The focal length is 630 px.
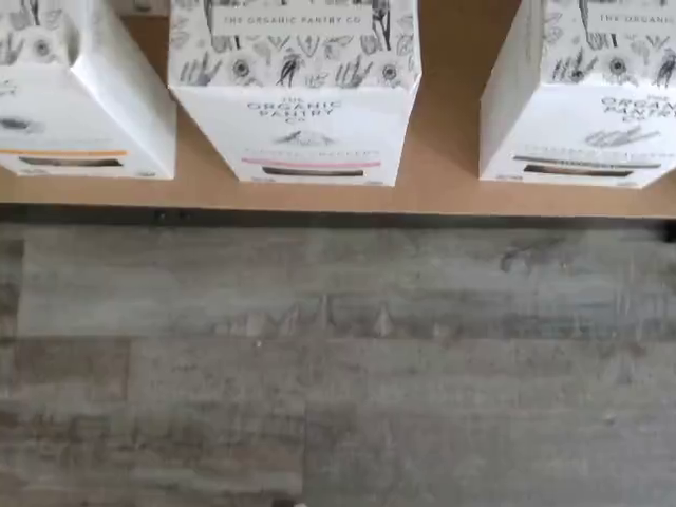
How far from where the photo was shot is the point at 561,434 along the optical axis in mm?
524

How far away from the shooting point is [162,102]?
0.46m

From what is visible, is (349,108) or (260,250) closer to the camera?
(349,108)

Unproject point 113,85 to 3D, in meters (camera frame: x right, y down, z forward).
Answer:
(-0.132, -0.102, 0.363)

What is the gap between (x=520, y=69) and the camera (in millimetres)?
350

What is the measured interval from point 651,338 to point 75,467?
1.606ft

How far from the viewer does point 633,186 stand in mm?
473

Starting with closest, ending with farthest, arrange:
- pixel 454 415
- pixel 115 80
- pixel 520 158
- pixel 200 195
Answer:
pixel 115 80 < pixel 520 158 < pixel 200 195 < pixel 454 415

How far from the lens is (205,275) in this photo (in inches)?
21.71

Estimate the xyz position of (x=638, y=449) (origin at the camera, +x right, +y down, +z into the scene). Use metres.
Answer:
(0.237, 0.150, 0.522)

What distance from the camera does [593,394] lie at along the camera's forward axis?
0.53 meters

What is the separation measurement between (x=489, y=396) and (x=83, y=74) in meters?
0.38

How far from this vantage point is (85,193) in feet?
1.61

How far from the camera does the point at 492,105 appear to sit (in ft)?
1.41

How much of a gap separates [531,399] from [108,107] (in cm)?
38.8

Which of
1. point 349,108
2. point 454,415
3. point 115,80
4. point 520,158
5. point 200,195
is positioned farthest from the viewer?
point 454,415

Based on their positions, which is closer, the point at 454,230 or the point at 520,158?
the point at 520,158

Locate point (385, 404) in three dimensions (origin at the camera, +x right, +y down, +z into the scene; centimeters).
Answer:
(3.1, 11.6, 53.0)

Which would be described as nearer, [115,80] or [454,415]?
[115,80]

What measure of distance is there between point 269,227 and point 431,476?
249mm

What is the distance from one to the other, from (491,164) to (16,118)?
0.30 metres

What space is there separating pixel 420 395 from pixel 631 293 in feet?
0.65

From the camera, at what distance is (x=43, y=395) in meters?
0.54
